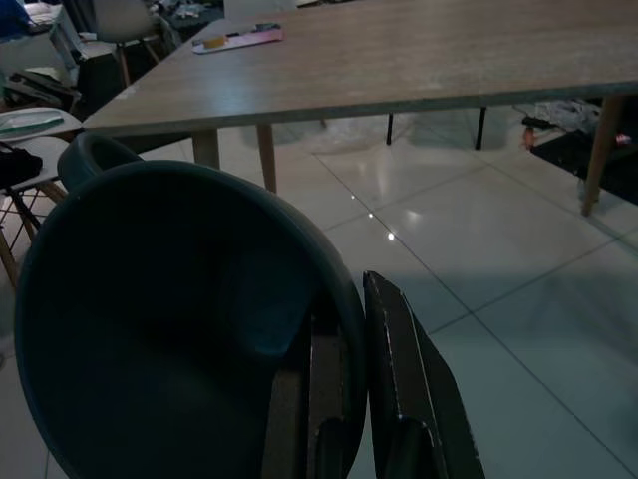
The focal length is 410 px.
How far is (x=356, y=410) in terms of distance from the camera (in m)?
0.08

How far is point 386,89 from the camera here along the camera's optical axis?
51.5cm

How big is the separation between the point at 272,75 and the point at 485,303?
0.80 meters

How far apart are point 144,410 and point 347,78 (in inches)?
20.94

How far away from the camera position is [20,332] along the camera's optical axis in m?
0.10

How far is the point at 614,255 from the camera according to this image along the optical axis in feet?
3.79

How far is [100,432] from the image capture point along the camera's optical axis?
0.356 ft

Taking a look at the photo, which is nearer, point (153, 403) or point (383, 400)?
point (383, 400)

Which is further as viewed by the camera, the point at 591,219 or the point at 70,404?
the point at 591,219

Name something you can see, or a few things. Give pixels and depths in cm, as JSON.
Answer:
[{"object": "dark teal bowl", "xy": [169, 328], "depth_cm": 14.2}]

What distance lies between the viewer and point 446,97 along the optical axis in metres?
0.48

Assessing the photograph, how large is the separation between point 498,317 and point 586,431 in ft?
0.99

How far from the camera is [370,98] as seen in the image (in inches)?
19.73

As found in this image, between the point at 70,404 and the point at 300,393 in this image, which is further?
the point at 70,404

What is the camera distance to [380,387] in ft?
0.23

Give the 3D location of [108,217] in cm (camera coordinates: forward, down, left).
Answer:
(10.5, -0.5, 5.5)

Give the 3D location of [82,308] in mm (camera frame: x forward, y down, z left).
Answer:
(115, 20, 68)

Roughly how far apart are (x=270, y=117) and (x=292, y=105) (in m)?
0.03
